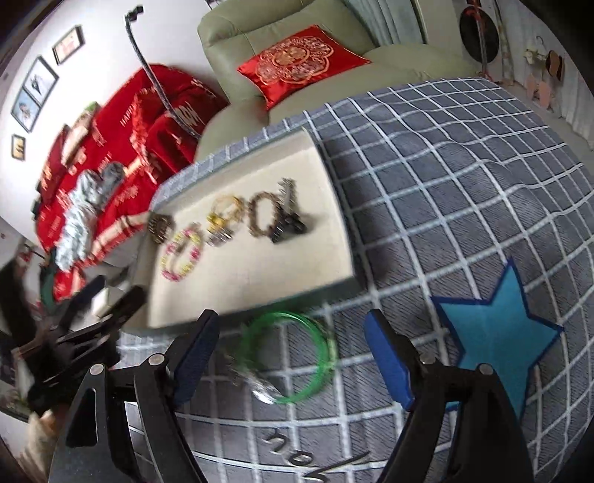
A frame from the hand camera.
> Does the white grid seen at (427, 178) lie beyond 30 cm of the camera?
no
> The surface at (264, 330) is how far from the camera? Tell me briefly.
About 18.7 cm from the camera.
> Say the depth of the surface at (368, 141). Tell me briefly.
The camera is 24.2 cm from the surface at (368, 141).
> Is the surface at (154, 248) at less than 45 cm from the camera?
yes
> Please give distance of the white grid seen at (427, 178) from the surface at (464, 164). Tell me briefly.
Roughly 5.2 cm.
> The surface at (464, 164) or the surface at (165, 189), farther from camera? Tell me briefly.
The surface at (165, 189) is deeper.
